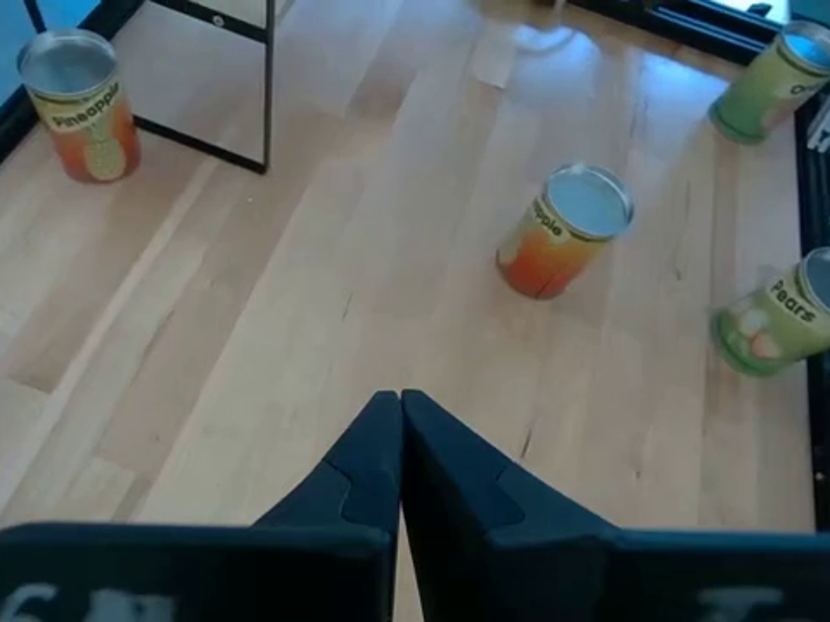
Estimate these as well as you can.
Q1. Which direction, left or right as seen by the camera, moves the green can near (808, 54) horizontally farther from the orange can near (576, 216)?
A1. right

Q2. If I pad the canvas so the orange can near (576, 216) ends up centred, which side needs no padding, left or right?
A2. left

